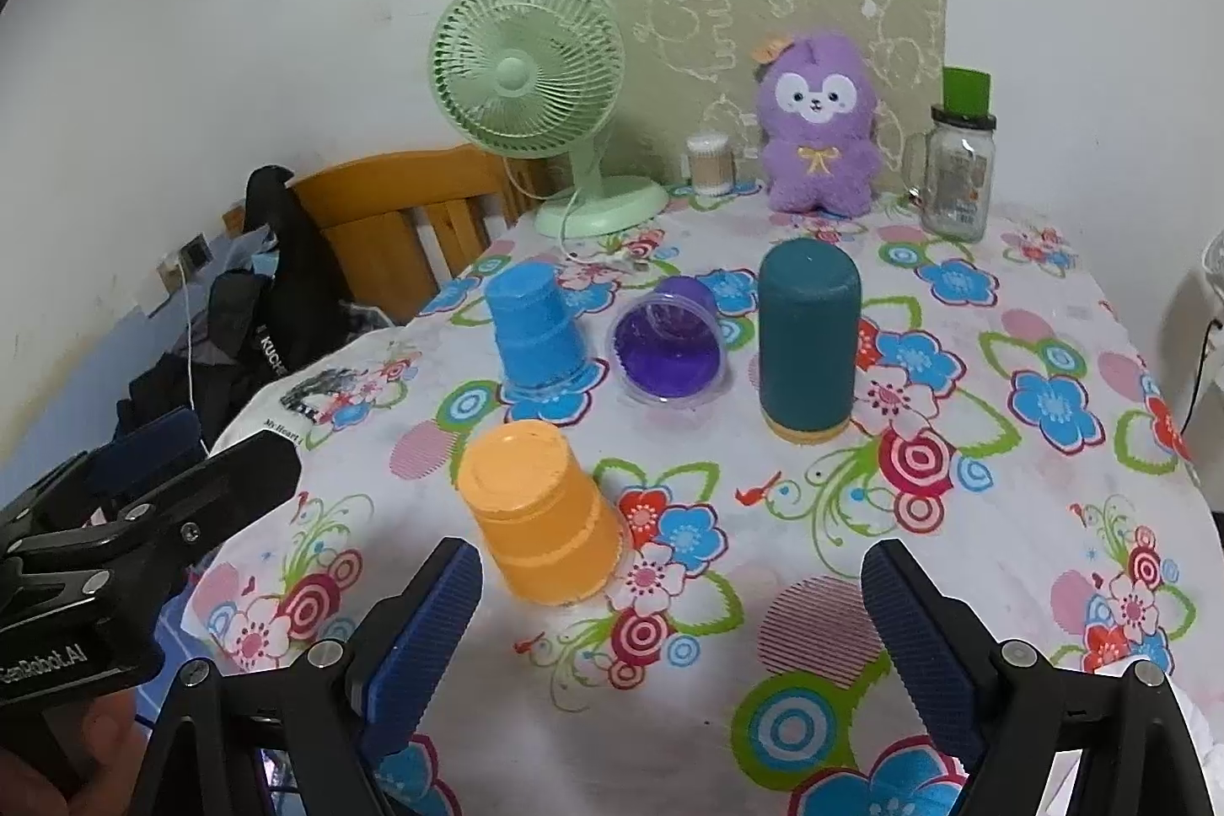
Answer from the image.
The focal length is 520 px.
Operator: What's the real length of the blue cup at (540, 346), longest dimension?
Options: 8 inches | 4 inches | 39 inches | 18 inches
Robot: 4 inches
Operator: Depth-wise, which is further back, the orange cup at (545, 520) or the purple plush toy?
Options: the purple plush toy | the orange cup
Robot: the purple plush toy
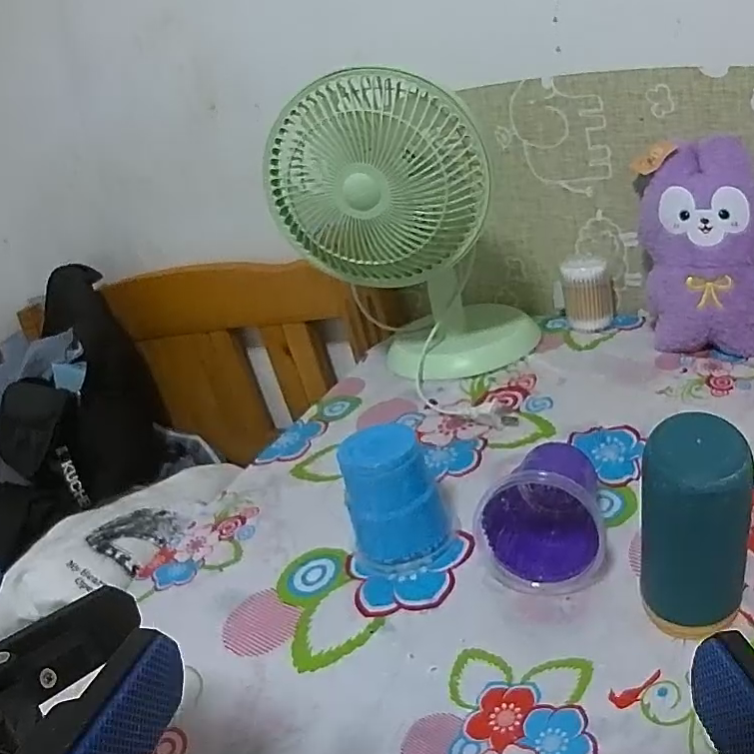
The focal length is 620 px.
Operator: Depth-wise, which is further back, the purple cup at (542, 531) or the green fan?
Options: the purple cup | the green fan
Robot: the green fan
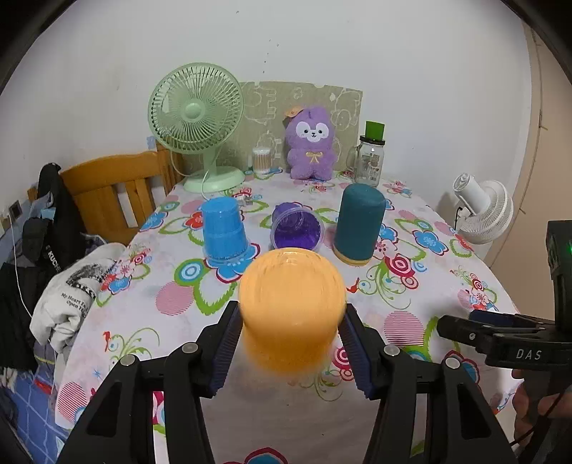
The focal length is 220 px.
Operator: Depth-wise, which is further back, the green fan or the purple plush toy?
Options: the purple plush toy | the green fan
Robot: the purple plush toy
